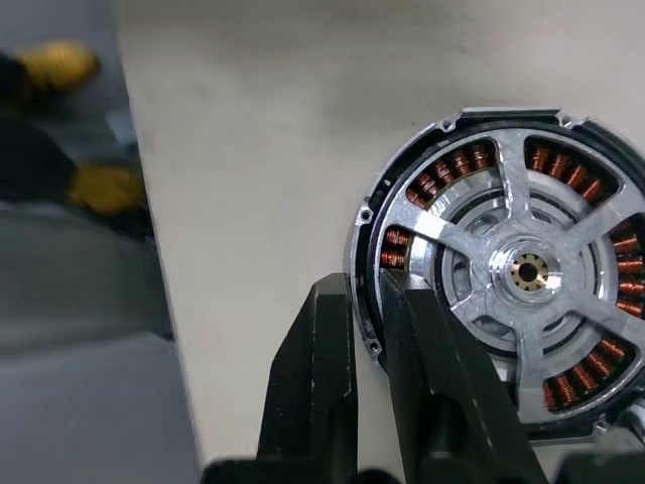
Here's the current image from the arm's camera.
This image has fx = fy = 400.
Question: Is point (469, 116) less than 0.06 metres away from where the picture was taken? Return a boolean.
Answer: false

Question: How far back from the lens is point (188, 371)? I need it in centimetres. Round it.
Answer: roughly 14 centimetres

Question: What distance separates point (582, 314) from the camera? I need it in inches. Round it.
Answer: roughly 5 inches

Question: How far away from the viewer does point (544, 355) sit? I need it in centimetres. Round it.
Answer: roughly 12 centimetres

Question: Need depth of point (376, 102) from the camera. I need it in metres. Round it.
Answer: roughly 0.15 metres

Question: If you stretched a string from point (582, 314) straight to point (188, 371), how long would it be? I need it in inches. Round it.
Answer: roughly 5 inches

